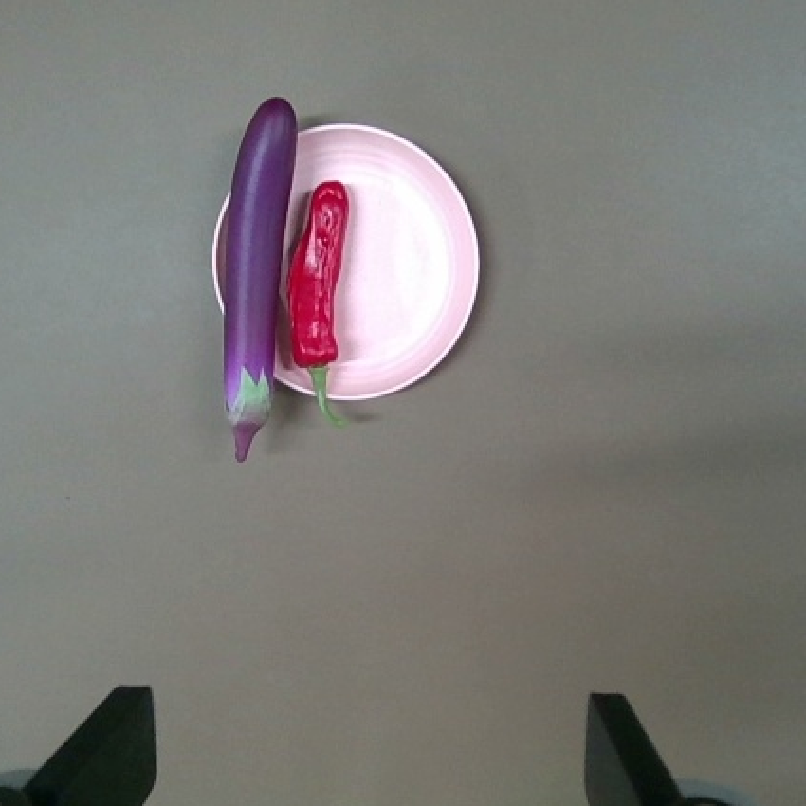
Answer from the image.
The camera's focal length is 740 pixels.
### Because of the purple eggplant, which side of the frame is the safe lane, left or right?
Right.

### Using clock directions with 12 straight ahead, is the purple eggplant nearer 9 o'clock or 3 o'clock for someone in front of the camera facing it?
3 o'clock.

